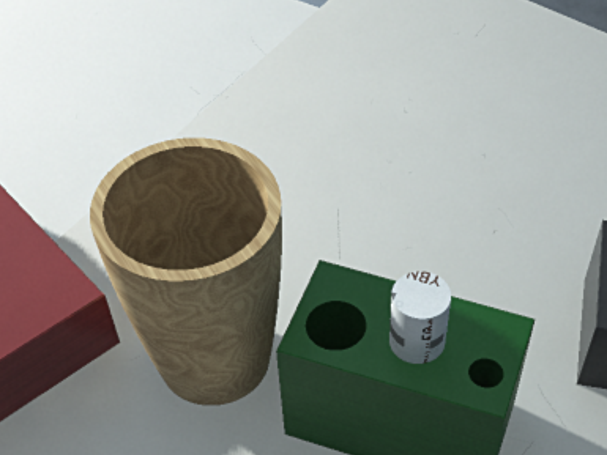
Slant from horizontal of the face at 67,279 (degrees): 0
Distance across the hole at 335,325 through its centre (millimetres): 24
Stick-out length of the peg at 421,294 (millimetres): 30
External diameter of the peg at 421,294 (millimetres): 22
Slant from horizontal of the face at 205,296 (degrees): 88
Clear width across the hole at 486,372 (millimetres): 14
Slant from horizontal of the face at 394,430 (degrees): 90
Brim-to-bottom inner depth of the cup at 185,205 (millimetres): 105
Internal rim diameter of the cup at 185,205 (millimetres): 63
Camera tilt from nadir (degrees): 41
